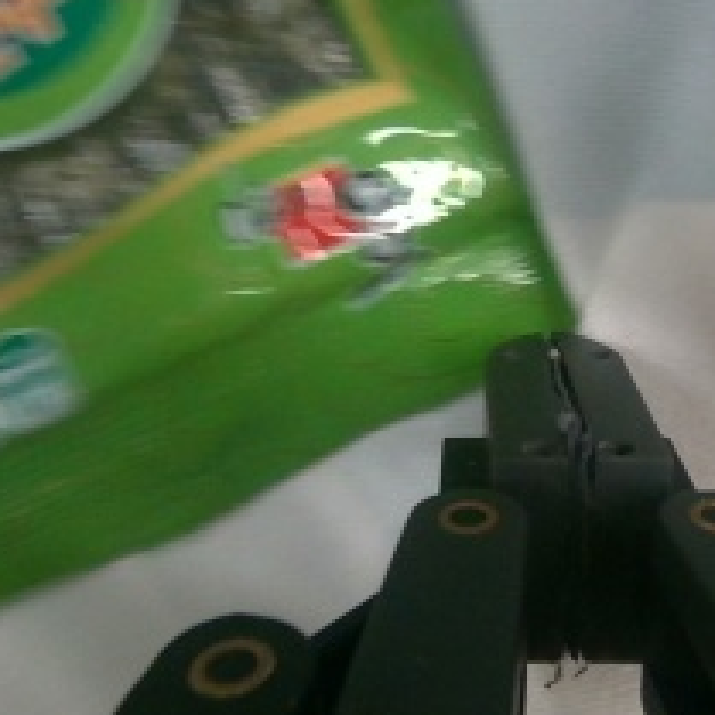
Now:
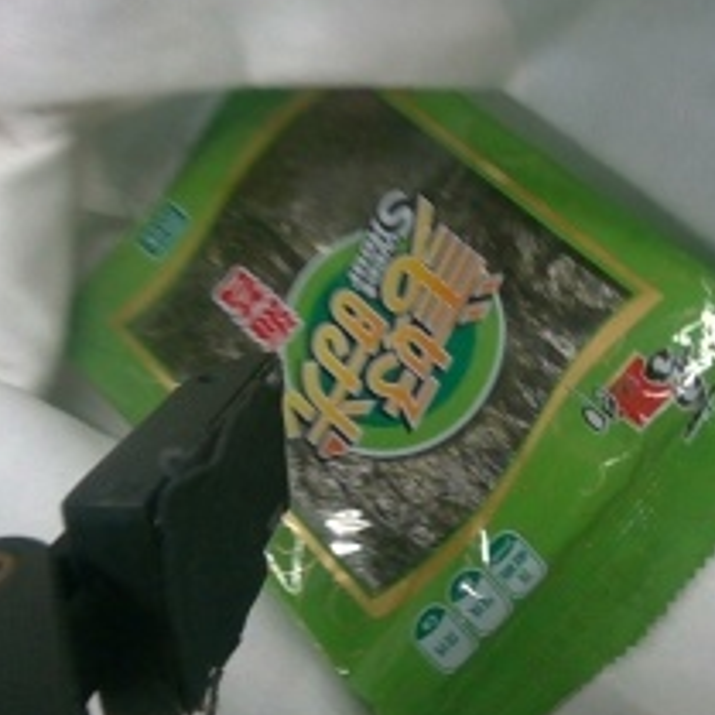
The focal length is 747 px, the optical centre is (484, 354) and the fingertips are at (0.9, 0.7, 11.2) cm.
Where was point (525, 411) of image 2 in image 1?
[140, 169]
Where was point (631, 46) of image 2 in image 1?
out of view
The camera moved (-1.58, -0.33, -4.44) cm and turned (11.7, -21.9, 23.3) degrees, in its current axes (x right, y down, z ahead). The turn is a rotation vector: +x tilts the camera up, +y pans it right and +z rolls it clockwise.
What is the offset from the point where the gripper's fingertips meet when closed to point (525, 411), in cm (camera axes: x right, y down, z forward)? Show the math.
Same point in image 1: (140, 169)
Lens distortion: small
Without the rotation = (140, 169) rotated by (-11.7, 21.9, -23.3) degrees = (433, 413)
Shift in x = 433 − 525 = -92 px
Pixels from centre = 433 − 484 = -51 px
Depth = (focal length × move right − pixels from centre × move ahead) / shift = (747 × (-1.58) − (-51) × (-4.44)) / (-92) = (-1180.26 − 226.44) / (-92) = -1406.7 / (-92) = 15.3 cm
Right of the camera = (x − centre x) × depth / focal length = (525 − 484) × 15.3 / 747 = 0.8 cm
Down from the camera = (y − centre y) × depth / focal length = (411 − 354) × 15.3 / 747 = 1.2 cm
Offset = (right, down, depth) − fingertips = (0.8, 1.2, 15.3) − (0.9, 0.7, 11.2) = (-0.1, 0.5, 4.1) cm
If I closed now, would that point be between the fingertips? no
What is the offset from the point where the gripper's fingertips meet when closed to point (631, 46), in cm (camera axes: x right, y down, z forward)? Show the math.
Same point in image 1: out of view, so can't triangulate
Depth ≈ 13.8 cm
Right of the camera = (x − centre x) × depth / focal length = (631 − 484) × 13.8 / 747 = 2.7 cm
Down from the camera = (y − centre y) × depth / focal length = (46 − 354) × 13.8 / 747 = -5.7 cm
Offset = (right, down, depth) − fingertips = (2.7, -5.7, 13.8) − (0.9, 0.7, 11.2) = (1.8, -6.4, 2.6) cm
If I closed now, would that point be between the fingertips? no
